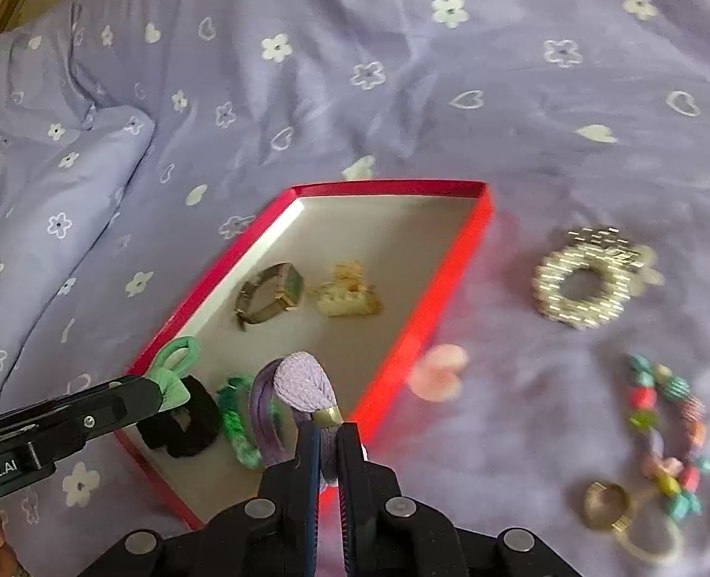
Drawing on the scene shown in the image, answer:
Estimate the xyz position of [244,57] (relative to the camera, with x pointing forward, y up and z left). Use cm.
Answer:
(47.9, 34.4, 15.1)

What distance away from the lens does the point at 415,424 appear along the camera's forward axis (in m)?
0.187

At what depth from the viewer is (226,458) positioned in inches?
8.41

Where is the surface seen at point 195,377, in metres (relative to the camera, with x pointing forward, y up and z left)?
(0.279, -0.068, 0.125)

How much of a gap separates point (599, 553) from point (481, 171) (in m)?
0.290

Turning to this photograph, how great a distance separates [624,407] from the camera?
0.488ft

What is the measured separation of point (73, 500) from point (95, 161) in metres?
0.588

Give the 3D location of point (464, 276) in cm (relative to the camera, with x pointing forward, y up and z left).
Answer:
(24.8, 0.9, -7.2)

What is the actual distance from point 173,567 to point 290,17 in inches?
22.58

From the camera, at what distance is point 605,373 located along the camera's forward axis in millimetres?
165

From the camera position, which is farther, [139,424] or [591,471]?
[139,424]

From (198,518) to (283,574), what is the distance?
0.155 meters

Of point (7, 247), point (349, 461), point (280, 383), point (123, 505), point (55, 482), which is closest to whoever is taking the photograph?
point (349, 461)

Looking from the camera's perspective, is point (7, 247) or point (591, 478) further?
point (7, 247)

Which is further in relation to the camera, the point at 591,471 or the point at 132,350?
the point at 132,350

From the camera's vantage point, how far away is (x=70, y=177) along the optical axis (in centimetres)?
53.2

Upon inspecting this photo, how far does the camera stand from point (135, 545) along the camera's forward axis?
55mm

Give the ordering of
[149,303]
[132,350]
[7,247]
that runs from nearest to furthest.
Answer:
[132,350]
[149,303]
[7,247]

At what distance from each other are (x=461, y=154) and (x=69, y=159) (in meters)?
0.663

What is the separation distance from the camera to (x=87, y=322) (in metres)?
0.411

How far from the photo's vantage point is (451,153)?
34.1cm

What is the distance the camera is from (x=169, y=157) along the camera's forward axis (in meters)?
0.598

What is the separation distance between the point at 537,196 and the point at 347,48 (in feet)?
1.087
